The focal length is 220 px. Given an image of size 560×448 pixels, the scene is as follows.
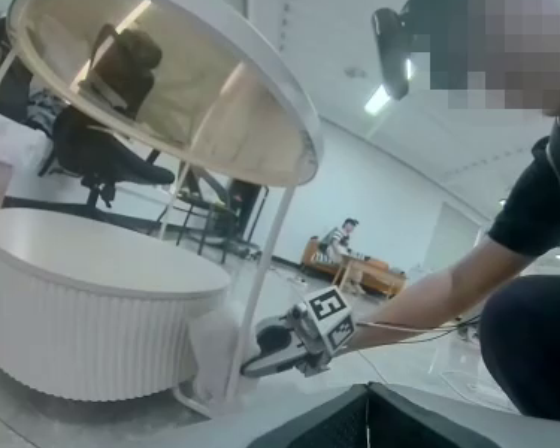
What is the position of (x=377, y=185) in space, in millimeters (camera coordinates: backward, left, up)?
(-4282, -1888, 831)

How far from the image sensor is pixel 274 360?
0.980ft

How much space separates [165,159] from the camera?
268.3 cm

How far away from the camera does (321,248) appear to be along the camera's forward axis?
3553mm

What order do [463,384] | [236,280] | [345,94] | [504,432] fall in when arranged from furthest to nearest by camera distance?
1. [345,94]
2. [236,280]
3. [463,384]
4. [504,432]

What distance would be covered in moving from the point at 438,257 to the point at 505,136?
295.4cm

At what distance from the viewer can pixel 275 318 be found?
0.379 m

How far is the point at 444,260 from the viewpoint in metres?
4.169

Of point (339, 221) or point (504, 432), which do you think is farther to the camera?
point (339, 221)

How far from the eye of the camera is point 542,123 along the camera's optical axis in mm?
1590

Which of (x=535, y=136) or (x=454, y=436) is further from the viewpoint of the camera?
(x=535, y=136)

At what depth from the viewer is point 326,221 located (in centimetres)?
419.5

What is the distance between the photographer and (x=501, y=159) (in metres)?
2.636

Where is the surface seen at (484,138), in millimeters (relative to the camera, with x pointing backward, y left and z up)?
(-2585, -3037, 1588)

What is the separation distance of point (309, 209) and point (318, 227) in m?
0.369

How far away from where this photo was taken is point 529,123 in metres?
1.763

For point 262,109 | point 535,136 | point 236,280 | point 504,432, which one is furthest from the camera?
point 535,136

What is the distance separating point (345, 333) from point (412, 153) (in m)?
4.942

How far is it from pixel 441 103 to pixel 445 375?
3.596 m

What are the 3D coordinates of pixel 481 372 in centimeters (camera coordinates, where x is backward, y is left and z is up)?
(-66.1, -98.4, -74.3)

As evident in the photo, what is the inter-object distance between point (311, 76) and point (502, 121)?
10.070ft

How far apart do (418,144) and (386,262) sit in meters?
2.476

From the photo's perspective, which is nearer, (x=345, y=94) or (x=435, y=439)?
(x=435, y=439)
